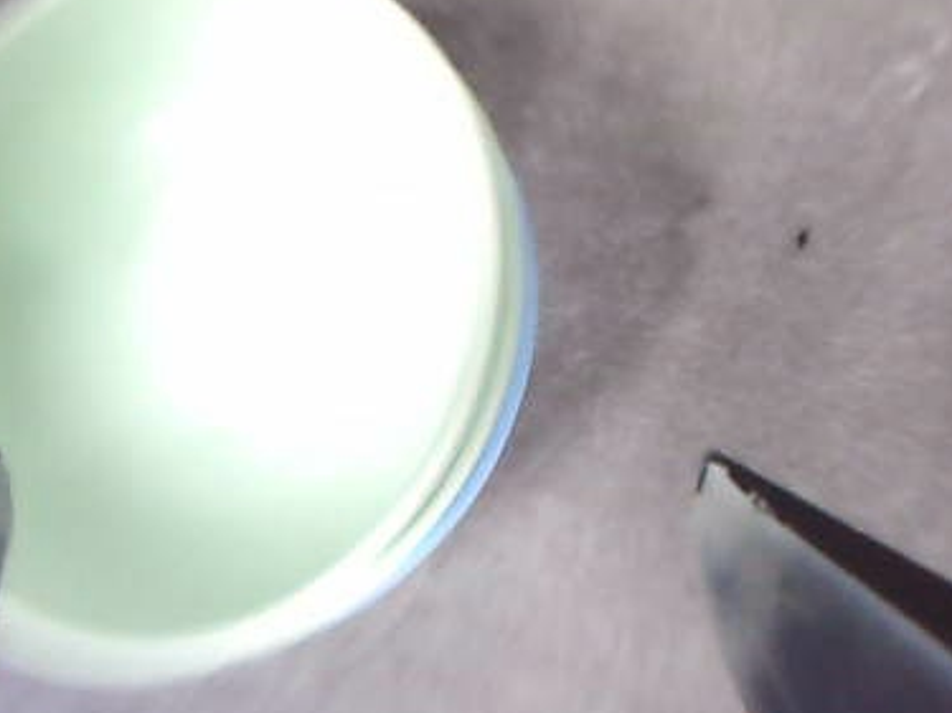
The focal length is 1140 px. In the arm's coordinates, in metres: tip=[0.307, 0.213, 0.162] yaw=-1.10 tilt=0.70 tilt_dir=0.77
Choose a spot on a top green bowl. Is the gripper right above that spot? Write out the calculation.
Top green bowl: at (196, 290)
Going straight down, the gripper lands at: (501, 545)
Offset right in the picture ≈ -0.075 m
Offset up in the picture ≈ 0.063 m
Picture right, in the arm's axes = (cos(yaw), sin(yaw)) = (cos(-1.10), sin(-1.10)) = (0.454, -0.891)
Picture up, in the arm's axes = (-sin(yaw), cos(yaw)) = (0.891, 0.454)
Move = offset right · picture right + offset up · picture up = -0.075 · (0.454, -0.891) + 0.063 · (0.891, 0.454) = (0.022, 0.095) m
Target = tip + move = (0.307, 0.213) + (0.022, 0.095) = (0.329, 0.308) m
Distance to move = √(0.022² + 0.095²) = 0.098 m
Lined up (within 0.02 m)? 0.098 ≥ 0.02, so no
